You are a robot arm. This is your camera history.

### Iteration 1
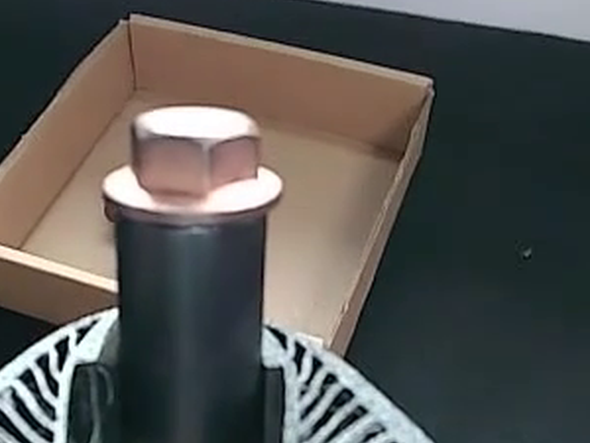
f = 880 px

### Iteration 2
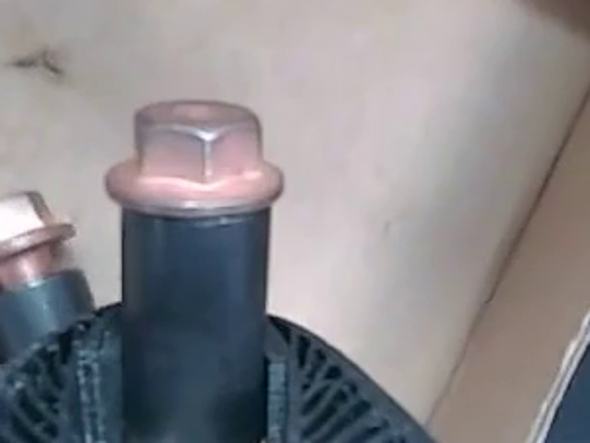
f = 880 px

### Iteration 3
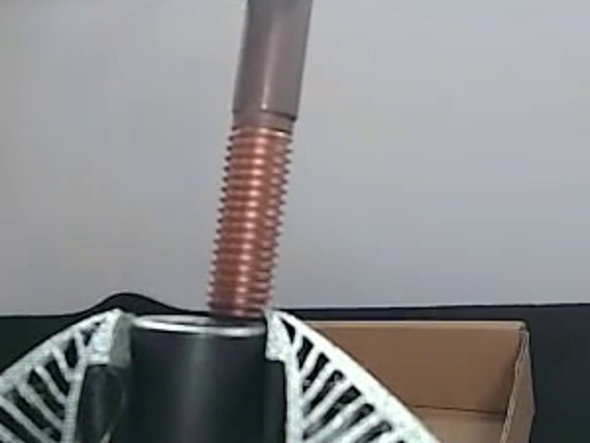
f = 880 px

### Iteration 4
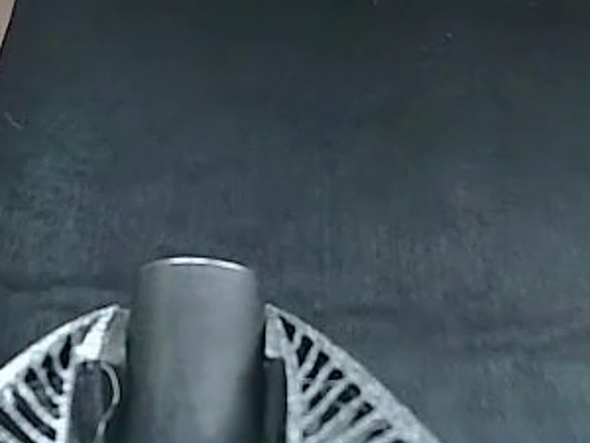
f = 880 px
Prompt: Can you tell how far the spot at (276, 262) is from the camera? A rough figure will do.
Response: 27 centimetres

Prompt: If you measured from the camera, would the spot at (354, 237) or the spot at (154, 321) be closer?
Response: The spot at (154, 321)

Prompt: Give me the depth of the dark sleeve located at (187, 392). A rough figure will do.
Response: 12 centimetres

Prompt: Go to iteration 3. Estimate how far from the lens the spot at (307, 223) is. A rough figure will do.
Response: 53 centimetres

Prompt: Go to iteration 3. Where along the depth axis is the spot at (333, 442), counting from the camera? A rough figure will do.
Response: 10 centimetres

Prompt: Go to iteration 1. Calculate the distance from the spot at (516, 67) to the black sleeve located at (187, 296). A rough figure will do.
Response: 40 centimetres

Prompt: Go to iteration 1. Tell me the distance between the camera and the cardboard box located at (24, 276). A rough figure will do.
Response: 34 centimetres

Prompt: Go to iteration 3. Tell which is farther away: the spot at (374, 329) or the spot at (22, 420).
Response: The spot at (374, 329)

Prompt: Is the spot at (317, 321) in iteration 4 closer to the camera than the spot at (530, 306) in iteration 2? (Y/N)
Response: N

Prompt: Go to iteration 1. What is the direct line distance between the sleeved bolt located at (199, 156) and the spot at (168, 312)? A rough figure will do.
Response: 2 centimetres

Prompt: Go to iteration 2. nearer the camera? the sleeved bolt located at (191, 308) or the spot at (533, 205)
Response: The sleeved bolt located at (191, 308)

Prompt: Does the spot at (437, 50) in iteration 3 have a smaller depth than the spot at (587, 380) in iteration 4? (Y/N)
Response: N

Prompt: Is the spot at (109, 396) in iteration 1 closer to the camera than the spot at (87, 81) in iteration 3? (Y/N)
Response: Y

